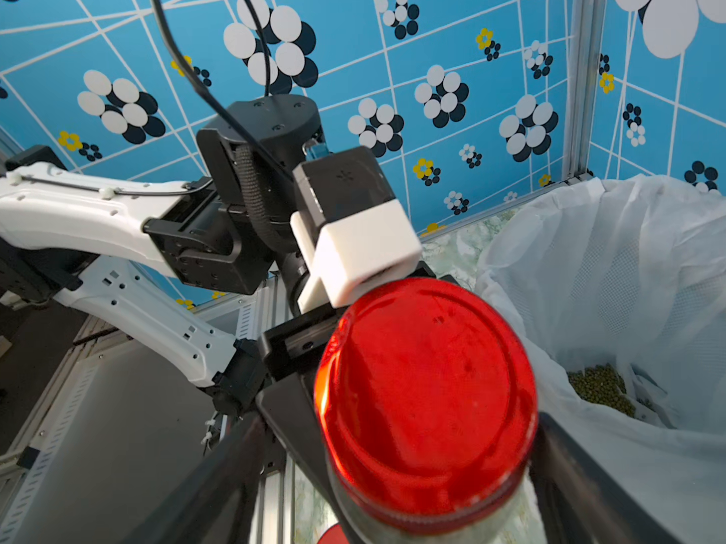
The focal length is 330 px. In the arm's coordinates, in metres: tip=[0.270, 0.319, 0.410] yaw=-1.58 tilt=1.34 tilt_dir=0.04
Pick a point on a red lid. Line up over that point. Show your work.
Red lid: pixel (429, 404)
Spot straight below the gripper: (388, 431)
Gap right in the picture ≈ 0.013 m
Gap up in the picture ≈ -0.003 m
Picture right, in the arm's axes = (cos(yaw), sin(yaw)) = (cos(-1.58), sin(-1.58)) = (-0.009, -1.000)
Picture up, in the arm's axes = (-sin(yaw), cos(yaw)) = (1.000, -0.009)
Move = gap right × picture right + gap up × picture up = 0.013 × (-0.009, -1.000) + (-0.003) × (1.000, -0.009) = (-0.003, -0.013) m
Goal = tip + move = (0.270, 0.319) + (-0.003, -0.013) = (0.267, 0.306) m
Distance to move = √((-0.003)² + (-0.013)²) = 0.013 m
Lined up before the move (within 0.02 m)? 0.013 < 0.02, so yes
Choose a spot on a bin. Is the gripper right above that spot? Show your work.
Bin: pixel (665, 286)
Spot straight below the gripper: (388, 431)
Gap right in the picture ≈ 0.246 m
Gap up in the picture ≈ 0.200 m
Picture right, in the arm's axes = (cos(yaw), sin(yaw)) = (cos(-1.58), sin(-1.58)) = (-0.009, -1.000)
Picture up, in the arm's axes = (-sin(yaw), cos(yaw)) = (1.000, -0.009)
Move = gap right × picture right + gap up × picture up = 0.246 × (-0.009, -1.000) + 0.200 × (1.000, -0.009) = (0.198, -0.248) m
Goal = tip + move = (0.270, 0.319) + (0.198, -0.248) = (0.468, 0.071) m
Distance to move = √(0.198² + (-0.248)²) = 0.317 m
Lined up (within 0.02 m)? 0.317 ≥ 0.02, so no
